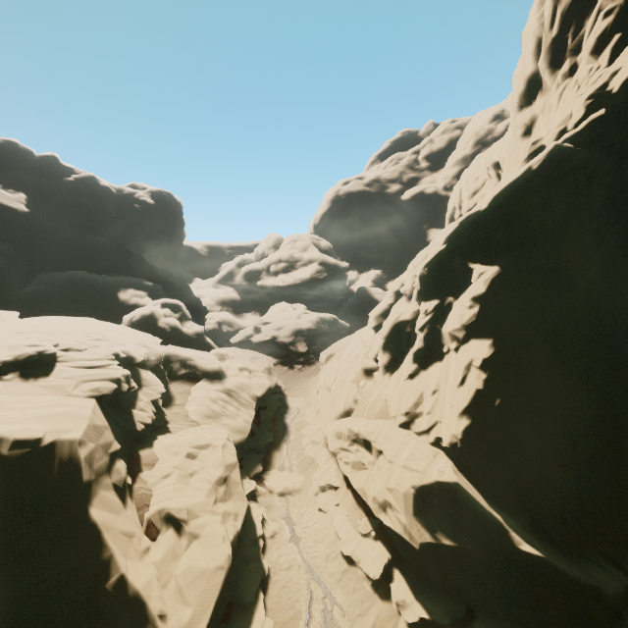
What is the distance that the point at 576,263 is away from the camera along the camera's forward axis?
12922 millimetres

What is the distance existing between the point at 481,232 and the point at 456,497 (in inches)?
486

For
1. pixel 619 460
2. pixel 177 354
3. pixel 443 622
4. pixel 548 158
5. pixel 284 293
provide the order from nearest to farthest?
pixel 619 460, pixel 443 622, pixel 548 158, pixel 177 354, pixel 284 293

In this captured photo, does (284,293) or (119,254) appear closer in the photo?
(119,254)

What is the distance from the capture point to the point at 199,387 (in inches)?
1032

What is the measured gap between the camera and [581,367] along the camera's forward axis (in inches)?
464

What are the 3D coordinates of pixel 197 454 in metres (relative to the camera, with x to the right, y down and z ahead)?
(-6.54, 7.92, 17.66)

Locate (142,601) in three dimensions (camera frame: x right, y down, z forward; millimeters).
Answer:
(-5709, 9569, 10469)

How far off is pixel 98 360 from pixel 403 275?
2040cm

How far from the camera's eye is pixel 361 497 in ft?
55.5

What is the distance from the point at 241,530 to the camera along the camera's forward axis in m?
15.0

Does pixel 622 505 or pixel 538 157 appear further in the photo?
pixel 538 157

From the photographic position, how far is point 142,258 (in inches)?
2135

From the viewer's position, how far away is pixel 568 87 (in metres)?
19.8

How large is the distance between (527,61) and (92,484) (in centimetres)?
3597

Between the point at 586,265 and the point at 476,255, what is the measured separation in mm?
4169

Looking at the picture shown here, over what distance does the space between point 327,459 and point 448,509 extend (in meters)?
10.7

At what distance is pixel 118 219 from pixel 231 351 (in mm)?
38549

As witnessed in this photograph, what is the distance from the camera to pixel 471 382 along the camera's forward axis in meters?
14.1

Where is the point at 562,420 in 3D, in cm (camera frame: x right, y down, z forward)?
(934, 400, 1179)

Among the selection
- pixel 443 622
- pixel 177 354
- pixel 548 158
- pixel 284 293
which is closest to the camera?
pixel 443 622

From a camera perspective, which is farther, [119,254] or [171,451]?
[119,254]

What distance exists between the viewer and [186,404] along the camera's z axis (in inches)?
938
